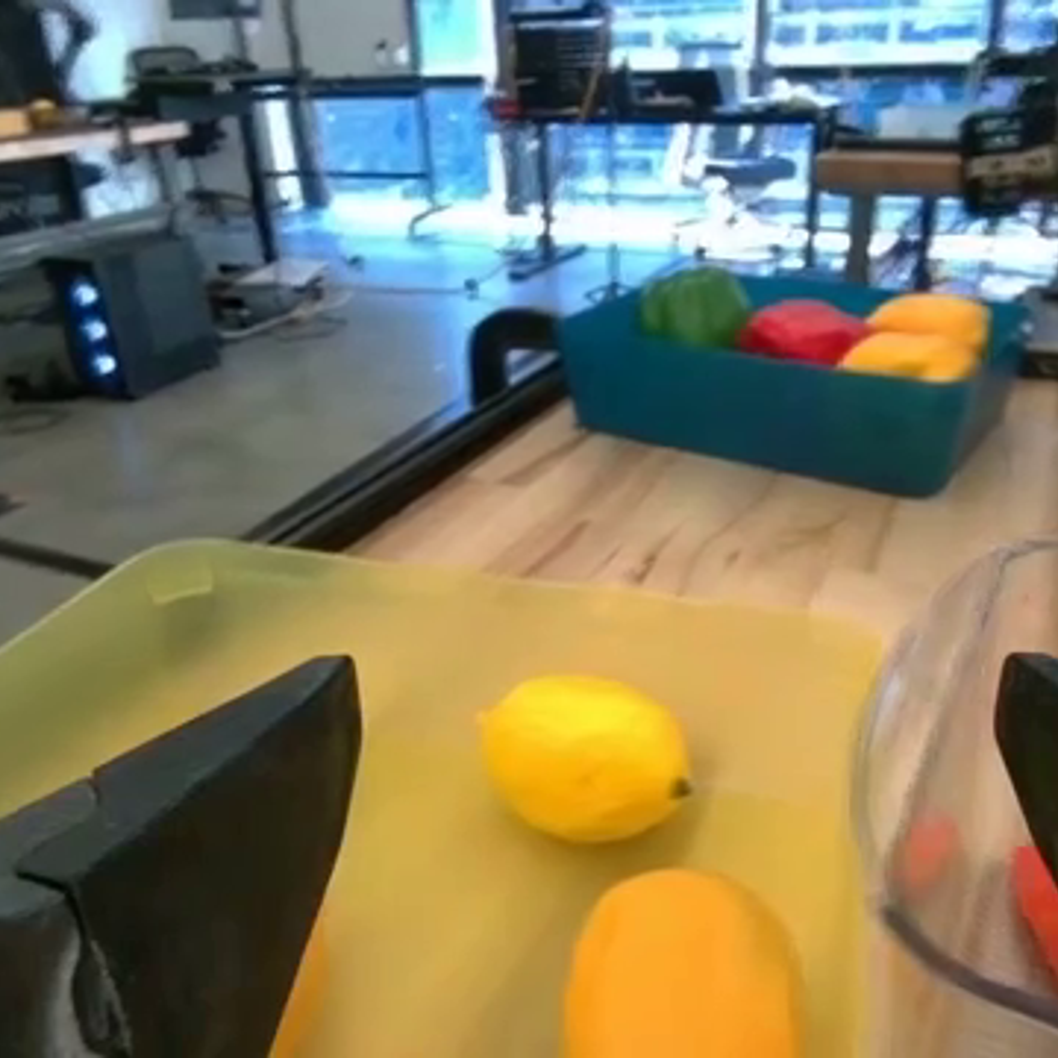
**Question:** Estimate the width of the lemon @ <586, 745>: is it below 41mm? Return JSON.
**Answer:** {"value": false}

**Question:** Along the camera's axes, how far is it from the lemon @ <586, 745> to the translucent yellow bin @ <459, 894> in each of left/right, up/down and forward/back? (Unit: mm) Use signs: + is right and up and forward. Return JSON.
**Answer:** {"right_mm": -38, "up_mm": -46, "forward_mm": 8}

